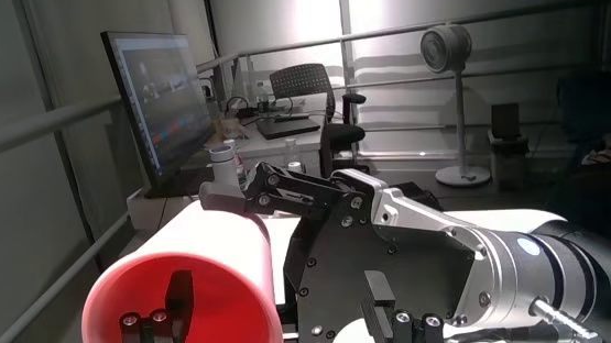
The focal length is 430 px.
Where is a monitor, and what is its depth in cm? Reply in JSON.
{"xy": [154, 70], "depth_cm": 117.0}
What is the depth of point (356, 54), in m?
3.415
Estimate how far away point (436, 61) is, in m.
2.756
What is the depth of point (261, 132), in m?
1.848
